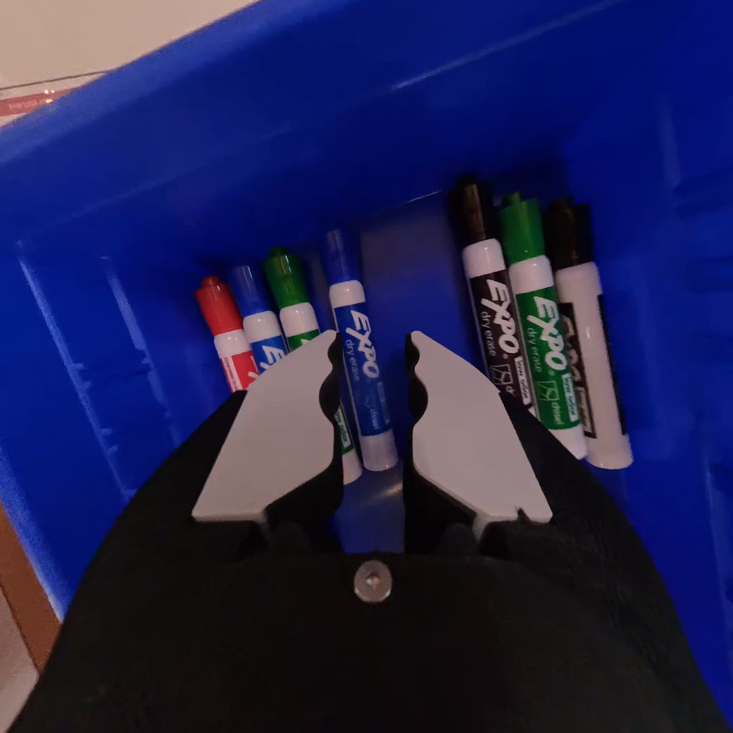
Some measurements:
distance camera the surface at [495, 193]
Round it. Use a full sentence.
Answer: The camera is separated from the surface at [495, 193] by 15 centimetres.
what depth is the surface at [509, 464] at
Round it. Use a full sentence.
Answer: The range from the camera to the surface at [509, 464] is 7 centimetres.
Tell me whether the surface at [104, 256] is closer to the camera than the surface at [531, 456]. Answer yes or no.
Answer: no
